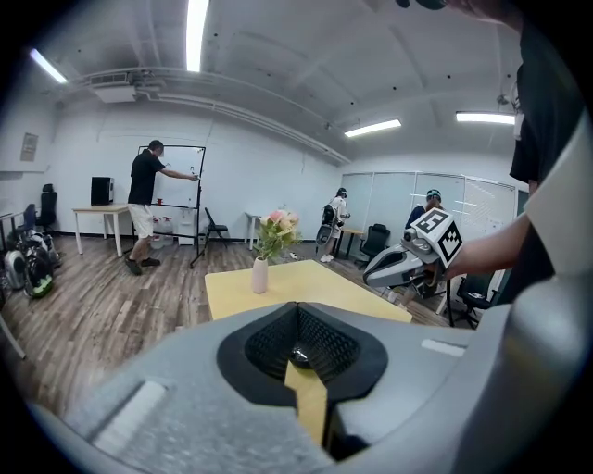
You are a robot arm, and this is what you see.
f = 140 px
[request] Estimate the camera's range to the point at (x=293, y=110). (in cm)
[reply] That's 278cm.
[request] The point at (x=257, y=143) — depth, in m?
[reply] Estimated at 3.02m.
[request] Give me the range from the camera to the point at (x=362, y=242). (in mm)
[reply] About 3347mm from the camera.
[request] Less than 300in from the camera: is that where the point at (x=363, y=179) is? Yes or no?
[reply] Yes
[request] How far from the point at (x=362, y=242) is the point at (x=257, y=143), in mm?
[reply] Best guess: 3618mm.
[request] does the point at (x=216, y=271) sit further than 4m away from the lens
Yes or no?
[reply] No
